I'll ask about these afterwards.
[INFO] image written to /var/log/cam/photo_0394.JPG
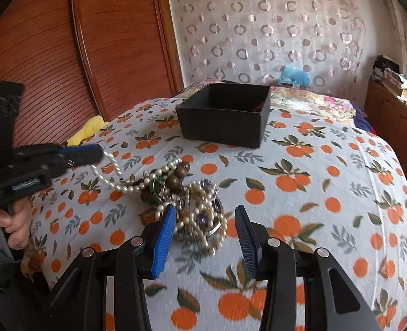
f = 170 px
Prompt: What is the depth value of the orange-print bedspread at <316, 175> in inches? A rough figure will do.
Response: 7 inches

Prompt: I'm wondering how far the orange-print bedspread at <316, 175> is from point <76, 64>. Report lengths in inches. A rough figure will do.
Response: 42 inches

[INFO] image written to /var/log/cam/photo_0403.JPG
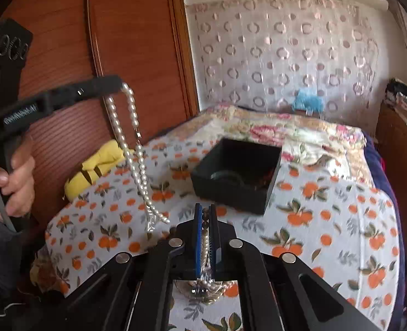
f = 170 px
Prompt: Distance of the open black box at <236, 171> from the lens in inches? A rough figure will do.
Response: 14 inches

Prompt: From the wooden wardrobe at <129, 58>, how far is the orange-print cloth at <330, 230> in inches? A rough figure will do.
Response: 46 inches

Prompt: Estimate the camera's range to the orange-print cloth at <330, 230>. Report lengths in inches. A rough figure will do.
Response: 8 inches

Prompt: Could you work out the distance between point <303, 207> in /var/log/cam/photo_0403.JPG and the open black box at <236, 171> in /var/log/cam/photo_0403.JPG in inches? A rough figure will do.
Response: 6 inches

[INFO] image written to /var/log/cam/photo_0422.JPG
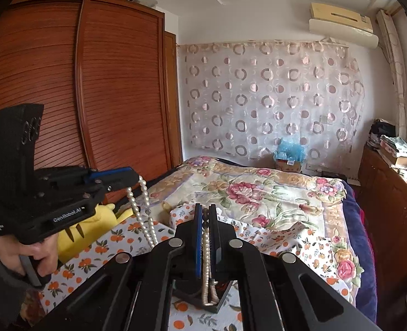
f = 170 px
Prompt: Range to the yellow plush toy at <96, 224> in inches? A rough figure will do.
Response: 25 inches

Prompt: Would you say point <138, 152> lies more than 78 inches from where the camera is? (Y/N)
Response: N

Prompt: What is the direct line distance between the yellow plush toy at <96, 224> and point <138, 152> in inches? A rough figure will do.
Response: 25 inches

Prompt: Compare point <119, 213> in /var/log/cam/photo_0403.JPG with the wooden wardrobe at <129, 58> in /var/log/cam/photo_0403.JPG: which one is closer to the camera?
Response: point <119, 213> in /var/log/cam/photo_0403.JPG

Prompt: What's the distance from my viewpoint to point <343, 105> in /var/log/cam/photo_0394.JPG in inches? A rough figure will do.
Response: 35 inches

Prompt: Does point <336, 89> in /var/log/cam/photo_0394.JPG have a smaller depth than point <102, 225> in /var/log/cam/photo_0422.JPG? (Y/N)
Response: N

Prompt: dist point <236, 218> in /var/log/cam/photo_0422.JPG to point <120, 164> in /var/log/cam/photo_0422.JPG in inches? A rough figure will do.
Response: 31 inches

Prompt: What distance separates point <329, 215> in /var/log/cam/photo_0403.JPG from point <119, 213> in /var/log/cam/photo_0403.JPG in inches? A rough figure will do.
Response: 15 inches

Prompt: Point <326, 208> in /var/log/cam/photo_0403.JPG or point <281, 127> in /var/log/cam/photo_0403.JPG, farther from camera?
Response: point <281, 127> in /var/log/cam/photo_0403.JPG

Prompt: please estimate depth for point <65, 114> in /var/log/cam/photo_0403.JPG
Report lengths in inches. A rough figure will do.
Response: 25 inches

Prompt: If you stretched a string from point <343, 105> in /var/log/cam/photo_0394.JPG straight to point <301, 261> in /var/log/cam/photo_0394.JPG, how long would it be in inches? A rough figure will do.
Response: 55 inches

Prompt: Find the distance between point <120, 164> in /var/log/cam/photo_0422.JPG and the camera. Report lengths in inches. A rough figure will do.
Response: 40 inches

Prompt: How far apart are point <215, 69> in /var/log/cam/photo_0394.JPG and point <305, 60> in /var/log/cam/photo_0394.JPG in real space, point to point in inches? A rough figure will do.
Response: 45 inches

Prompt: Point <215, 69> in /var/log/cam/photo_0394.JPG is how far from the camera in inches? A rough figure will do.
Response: 77 inches

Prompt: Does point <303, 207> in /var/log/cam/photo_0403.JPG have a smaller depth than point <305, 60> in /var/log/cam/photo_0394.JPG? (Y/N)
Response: Y

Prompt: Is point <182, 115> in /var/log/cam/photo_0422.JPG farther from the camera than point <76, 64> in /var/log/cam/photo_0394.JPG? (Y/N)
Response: Y

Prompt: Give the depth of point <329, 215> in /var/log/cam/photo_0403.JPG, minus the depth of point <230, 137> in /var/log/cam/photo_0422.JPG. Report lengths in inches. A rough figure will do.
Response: -76 inches

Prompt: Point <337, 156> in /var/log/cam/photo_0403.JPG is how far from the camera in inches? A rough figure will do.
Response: 30 inches

